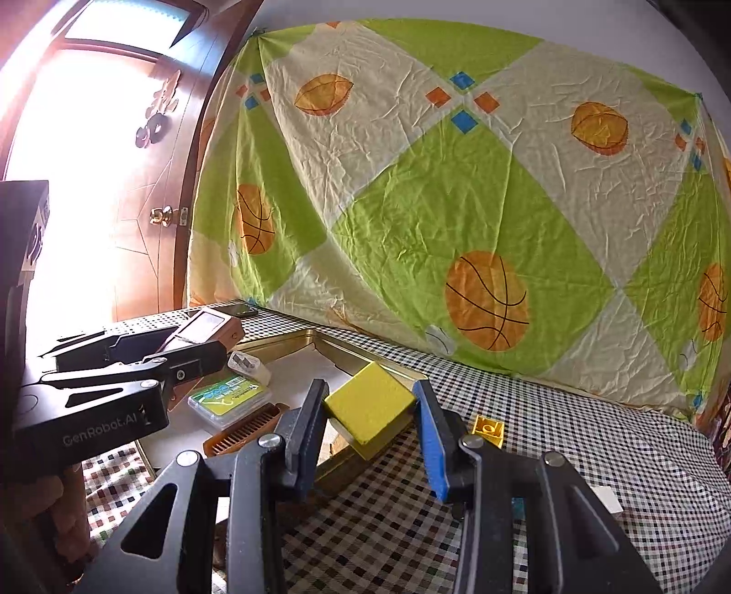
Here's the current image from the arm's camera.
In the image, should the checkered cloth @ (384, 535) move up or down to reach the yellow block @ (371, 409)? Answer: up
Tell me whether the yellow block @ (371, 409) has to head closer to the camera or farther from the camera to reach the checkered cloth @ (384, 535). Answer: farther
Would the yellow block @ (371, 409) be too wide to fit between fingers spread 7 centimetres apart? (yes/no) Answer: no
